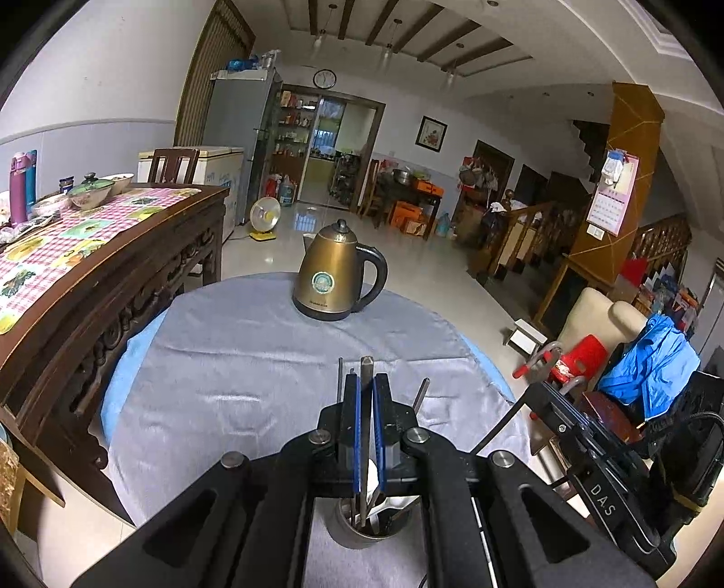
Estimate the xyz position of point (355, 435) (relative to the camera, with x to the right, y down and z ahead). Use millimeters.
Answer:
(-2, 39, 80)

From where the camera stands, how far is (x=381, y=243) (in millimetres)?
3411

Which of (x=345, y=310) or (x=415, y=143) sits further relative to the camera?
(x=415, y=143)

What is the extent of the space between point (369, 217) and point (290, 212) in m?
1.39

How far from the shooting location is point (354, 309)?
72.0 cm

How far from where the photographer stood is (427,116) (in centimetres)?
381.5

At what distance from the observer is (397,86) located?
3.46 metres

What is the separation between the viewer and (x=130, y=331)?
0.42 metres

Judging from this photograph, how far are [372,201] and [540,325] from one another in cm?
328.5

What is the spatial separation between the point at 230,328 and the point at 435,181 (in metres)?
4.86

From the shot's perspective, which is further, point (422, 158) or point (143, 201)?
point (422, 158)

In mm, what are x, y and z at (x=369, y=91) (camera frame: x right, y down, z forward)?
(140, -3590, 3501)

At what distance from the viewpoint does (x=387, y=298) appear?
0.86 meters

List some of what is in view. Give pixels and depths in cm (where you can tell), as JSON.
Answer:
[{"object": "gold electric kettle", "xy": [333, 276], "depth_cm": 62.6}, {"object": "grey cloth", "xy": [235, 353], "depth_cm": 50.1}, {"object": "dark wooden table", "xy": [113, 256]}, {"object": "thin metal utensil handle", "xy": [365, 376]}, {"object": "steel utensil cup", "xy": [365, 532]}]

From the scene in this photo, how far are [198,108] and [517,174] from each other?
5520mm

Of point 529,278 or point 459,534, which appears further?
point 529,278

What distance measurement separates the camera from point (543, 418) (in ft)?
0.45

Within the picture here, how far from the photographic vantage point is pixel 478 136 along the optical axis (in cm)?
404.8
